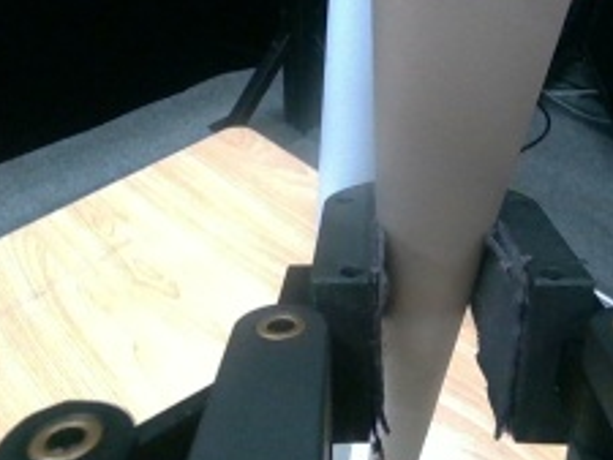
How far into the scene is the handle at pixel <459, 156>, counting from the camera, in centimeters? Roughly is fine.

About 7 cm.

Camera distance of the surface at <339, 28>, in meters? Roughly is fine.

About 0.14 m.

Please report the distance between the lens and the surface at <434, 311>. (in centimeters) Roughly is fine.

About 9 cm.

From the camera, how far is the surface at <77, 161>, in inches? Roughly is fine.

About 62 in.

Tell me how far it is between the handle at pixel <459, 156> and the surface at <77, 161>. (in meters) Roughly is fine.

About 1.64 m.

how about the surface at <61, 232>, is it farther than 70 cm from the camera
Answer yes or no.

No.

